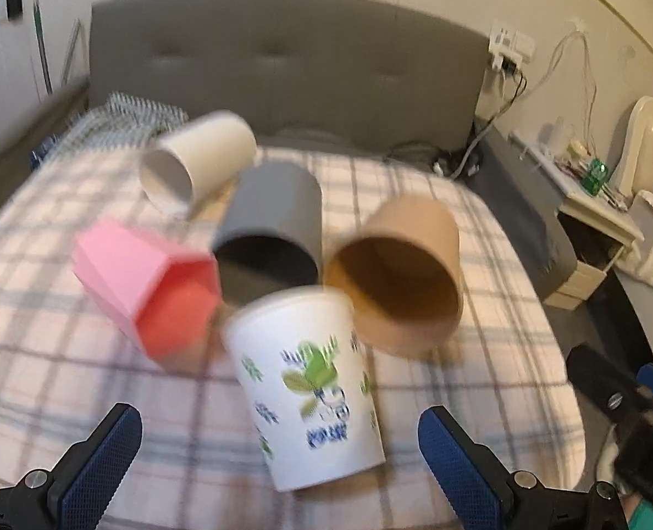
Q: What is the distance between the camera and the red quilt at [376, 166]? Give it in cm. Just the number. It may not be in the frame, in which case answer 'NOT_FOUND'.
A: NOT_FOUND
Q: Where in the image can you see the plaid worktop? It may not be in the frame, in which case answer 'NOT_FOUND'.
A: [16, 364]
